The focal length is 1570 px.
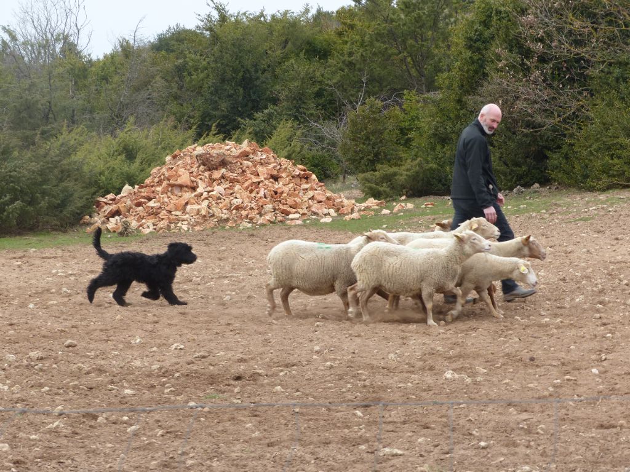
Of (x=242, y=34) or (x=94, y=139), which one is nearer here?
(x=94, y=139)

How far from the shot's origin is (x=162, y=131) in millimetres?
61187

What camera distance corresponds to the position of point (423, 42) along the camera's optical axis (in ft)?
237

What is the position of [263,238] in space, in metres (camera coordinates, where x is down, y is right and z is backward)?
(0.06, -1.11, -33.69)

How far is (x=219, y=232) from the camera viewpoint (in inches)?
1407

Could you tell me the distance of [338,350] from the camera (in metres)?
15.4

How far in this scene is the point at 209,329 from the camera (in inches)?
687

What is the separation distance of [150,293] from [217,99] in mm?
54883

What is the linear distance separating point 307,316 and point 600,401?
8.00m

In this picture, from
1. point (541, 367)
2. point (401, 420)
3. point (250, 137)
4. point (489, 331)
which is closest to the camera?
point (401, 420)

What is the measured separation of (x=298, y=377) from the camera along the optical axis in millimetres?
13766

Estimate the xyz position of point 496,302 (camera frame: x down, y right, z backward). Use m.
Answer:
(0.80, 2.18, -18.92)

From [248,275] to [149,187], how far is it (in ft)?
60.0

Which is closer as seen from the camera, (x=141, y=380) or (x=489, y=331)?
(x=141, y=380)

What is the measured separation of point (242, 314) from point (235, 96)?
55.7 meters

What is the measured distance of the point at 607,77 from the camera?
1674 inches

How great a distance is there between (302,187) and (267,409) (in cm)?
3123

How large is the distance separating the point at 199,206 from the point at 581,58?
12.6m

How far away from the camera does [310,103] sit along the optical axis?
239 ft

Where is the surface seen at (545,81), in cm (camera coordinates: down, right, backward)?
(-448, 667, -4556)

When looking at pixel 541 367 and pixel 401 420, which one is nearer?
pixel 401 420

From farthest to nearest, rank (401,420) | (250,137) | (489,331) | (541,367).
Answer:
1. (250,137)
2. (489,331)
3. (541,367)
4. (401,420)

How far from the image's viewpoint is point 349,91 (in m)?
74.2
